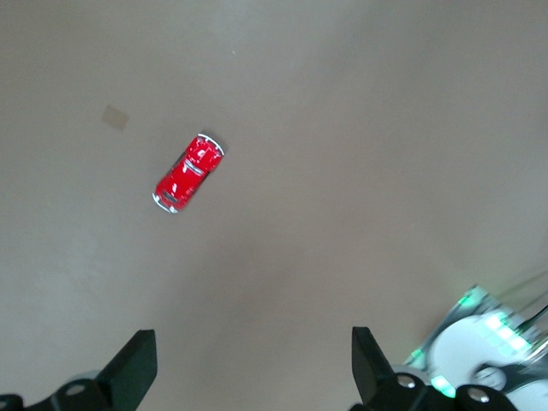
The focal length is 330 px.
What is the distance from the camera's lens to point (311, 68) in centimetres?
45.5

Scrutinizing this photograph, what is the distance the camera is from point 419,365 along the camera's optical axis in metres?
0.639

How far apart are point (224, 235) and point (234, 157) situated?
0.391ft

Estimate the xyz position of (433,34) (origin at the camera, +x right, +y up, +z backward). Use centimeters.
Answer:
(22.4, 24.9, -47.0)

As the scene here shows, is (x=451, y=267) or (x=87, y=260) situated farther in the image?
(x=451, y=267)

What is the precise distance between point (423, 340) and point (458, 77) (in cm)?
46.5

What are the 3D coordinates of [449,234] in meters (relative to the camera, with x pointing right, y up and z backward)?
(0.298, -0.043, -0.568)

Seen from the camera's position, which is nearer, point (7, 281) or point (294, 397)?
point (7, 281)

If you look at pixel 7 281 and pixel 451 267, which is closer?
pixel 7 281

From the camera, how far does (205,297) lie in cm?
52.3

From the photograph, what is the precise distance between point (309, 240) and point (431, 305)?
0.275 meters

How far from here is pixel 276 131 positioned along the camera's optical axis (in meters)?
0.471

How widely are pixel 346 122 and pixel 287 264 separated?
23.6 centimetres

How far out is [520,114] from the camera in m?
0.527

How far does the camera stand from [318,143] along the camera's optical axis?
1.592 ft

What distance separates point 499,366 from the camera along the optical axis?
52.9cm

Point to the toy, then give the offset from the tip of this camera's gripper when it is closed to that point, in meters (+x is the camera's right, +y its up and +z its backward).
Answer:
(189,172), offset (-0.105, 0.111, -0.275)

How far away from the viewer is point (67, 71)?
1.341 feet
